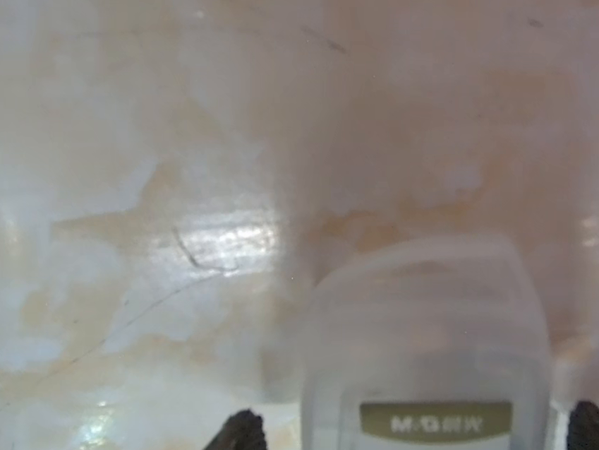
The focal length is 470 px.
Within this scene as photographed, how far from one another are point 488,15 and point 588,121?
22mm

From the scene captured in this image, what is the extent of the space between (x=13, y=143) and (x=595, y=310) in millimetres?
106

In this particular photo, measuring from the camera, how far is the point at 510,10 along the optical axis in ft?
0.198

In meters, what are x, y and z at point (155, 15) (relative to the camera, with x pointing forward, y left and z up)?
(0.075, 0.020, 0.029)

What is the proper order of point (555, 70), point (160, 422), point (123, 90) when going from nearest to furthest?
1. point (555, 70)
2. point (123, 90)
3. point (160, 422)

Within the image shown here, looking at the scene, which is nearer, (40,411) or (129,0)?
(129,0)

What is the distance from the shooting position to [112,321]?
0.109 metres

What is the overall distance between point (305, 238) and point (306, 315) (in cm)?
1.6

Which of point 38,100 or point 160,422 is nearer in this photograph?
point 38,100

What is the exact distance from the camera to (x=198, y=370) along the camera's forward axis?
11.1cm

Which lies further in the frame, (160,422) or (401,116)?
(160,422)

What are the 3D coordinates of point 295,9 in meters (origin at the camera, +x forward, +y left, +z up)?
(0.069, 0.000, 0.029)

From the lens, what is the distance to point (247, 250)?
92mm

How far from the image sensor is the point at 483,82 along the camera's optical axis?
0.066 m

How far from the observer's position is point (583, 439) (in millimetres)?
85

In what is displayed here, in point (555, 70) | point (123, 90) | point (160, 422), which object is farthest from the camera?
point (160, 422)

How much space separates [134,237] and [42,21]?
36 mm

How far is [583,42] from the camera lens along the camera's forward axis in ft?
0.195

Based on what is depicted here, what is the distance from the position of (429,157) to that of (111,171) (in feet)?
0.177

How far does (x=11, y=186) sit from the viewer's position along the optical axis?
9.7 cm

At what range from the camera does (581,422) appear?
87 millimetres

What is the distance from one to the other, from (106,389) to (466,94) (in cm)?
9.7

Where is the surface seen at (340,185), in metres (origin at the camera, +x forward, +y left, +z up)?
(0.081, -0.008, 0.006)
